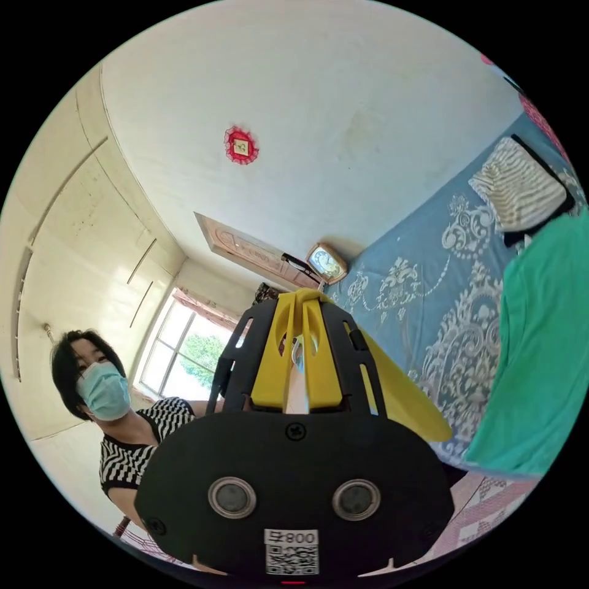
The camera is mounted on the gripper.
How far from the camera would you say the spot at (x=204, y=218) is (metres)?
2.057 m.

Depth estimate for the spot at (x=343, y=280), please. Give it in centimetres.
159.4 cm.

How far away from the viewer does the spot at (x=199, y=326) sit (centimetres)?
395.1 cm.

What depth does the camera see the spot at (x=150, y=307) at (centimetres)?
326.0 cm.

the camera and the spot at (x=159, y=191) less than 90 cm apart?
No.

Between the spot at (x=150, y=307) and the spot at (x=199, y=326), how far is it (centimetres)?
135.3 cm.

